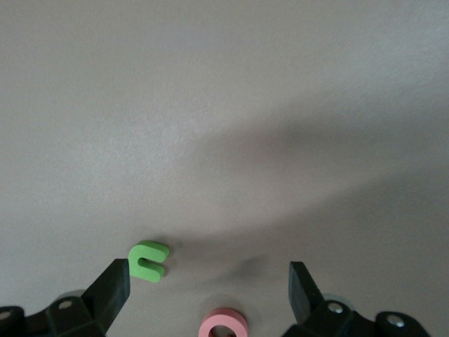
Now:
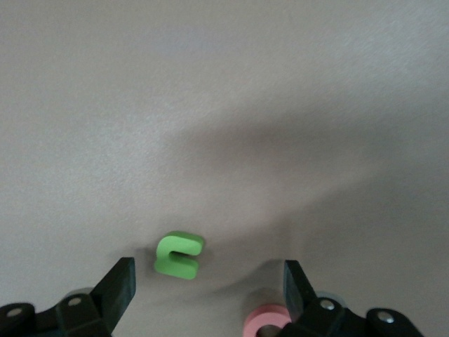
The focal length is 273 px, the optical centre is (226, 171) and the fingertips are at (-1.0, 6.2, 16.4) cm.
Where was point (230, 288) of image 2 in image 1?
[193, 290]
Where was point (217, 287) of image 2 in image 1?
[179, 289]
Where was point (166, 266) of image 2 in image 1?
[136, 270]
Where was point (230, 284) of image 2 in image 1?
[194, 286]
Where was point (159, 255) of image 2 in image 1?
[130, 261]
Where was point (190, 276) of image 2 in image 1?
[155, 279]
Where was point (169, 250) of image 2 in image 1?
[138, 257]
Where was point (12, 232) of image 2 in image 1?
[9, 233]
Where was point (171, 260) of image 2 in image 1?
[140, 265]
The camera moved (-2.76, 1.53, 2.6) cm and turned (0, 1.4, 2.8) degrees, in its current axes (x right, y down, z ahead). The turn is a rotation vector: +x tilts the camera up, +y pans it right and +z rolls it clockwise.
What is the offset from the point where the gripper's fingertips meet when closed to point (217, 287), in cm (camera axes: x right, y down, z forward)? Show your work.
Same point in image 1: (179, 289)
Lens distortion: small
Without the rotation = (179, 289) rotated by (0, -1.4, -2.8) degrees = (178, 292)
Shift in x = 178 - 217 = -39 px
Pixels from centre = 178 - 226 = -48 px
Depth = (focal length * move right - pixels from centre * move ahead) / shift = (273 * (-2.76) - (-48) * 2.6) / (-39) = (-753.48 - (-124.8)) / (-39) = -628.68 / (-39) = 16.1 cm
Right of the camera = (x - centre x) * depth / focal length = (217 - 226) * 16.1 / 273 = -0.5 cm
Down from the camera = (y - centre y) * depth / focal length = (287 - 171) * 16.1 / 273 = 6.8 cm
Offset = (right, down, depth) - fingertips = (-0.5, 6.8, 16.1) - (-1.0, 6.2, 16.4) = (0.5, 0.6, -0.3) cm
Between the fingers? yes
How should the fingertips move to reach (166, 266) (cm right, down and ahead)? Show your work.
Same point in image 1: (136, 270)
Lens distortion: small
Without the rotation = (136, 270) rotated by (0, -1.4, -2.8) degrees = (134, 275)
Shift in x = 134 - 166 = -32 px
Pixels from centre = 134 - 226 = -92 px
Depth = (focal length * move right - pixels from centre * move ahead) / shift = (273 * (-2.76) - (-92) * 2.6) / (-32) = (-753.48 - (-239.2)) / (-32) = -514.28 / (-32) = 16.1 cm
Right of the camera = (x - centre x) * depth / focal length = (166 - 226) * 16.1 / 273 = -3.5 cm
Down from the camera = (y - centre y) * depth / focal length = (266 - 171) * 16.1 / 273 = 5.6 cm
Offset = (right, down, depth) - fingertips = (-3.5, 5.6, 16.1) - (-1.0, 6.2, 16.4) = (-2.5, -0.6, -0.3) cm
Between the fingers? maybe
